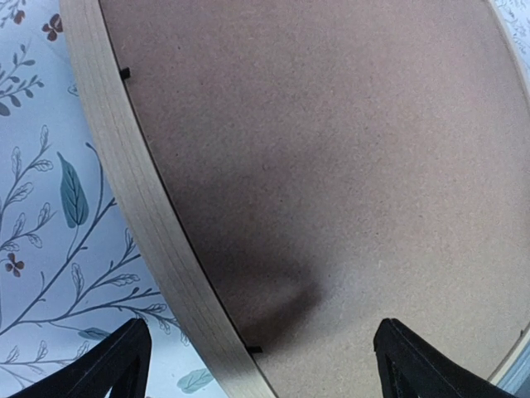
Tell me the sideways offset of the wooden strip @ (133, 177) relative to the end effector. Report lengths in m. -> 0.045 left
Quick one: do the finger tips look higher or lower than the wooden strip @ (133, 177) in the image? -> lower
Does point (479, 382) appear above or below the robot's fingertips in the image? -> below
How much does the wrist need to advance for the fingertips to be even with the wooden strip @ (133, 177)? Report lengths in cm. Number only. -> 2.3
